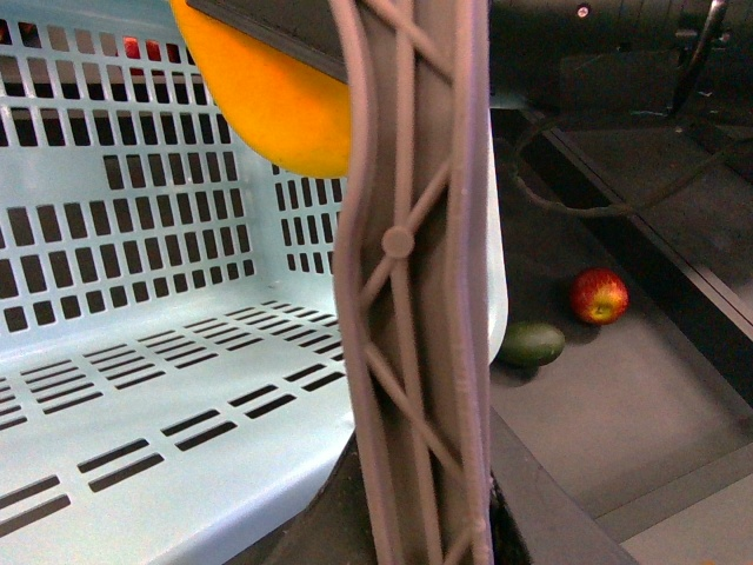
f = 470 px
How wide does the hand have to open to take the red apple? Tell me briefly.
The red apple: about 82 mm.

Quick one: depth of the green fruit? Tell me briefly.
That's 608 mm.

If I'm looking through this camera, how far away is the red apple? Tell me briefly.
That's 679 mm.

